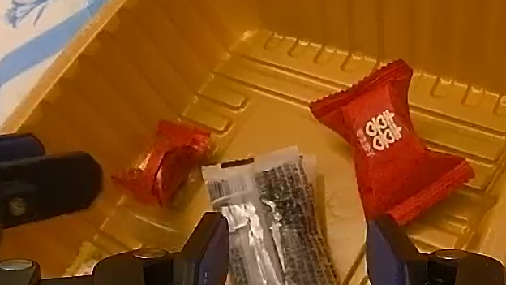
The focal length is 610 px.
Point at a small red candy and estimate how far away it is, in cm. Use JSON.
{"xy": [178, 149], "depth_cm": 27.6}
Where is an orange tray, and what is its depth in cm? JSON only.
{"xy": [255, 14], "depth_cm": 33.3}
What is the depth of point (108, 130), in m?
0.279
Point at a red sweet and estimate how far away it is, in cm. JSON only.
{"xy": [404, 179], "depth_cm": 23.4}
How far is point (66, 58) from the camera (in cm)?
26.5
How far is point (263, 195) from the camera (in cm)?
24.3
